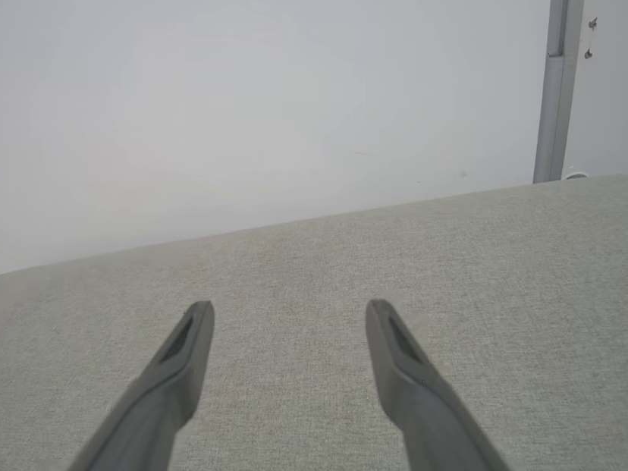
> So is point 28,70 further from the camera than 90 centimeters, would you say? True or false?
False.
> Camera-to-point 45,149 range?
60.1 centimeters.
> Distance, point 584,148 to point 28,70?
88.3 centimeters.
